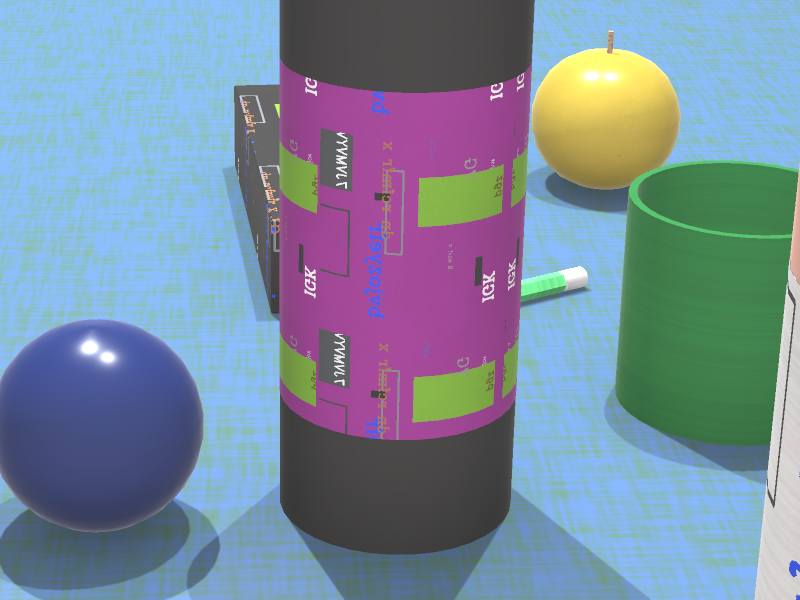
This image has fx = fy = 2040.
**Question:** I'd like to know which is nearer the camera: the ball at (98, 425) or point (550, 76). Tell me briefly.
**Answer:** The ball at (98, 425) is closer to the camera.

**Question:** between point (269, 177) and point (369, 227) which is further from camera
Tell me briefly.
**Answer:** Point (269, 177) is further away.

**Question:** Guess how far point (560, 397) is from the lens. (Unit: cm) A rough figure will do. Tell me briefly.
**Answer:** The depth is 74 cm.

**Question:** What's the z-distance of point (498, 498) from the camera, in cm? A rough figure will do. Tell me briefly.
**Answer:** 65 cm or so.

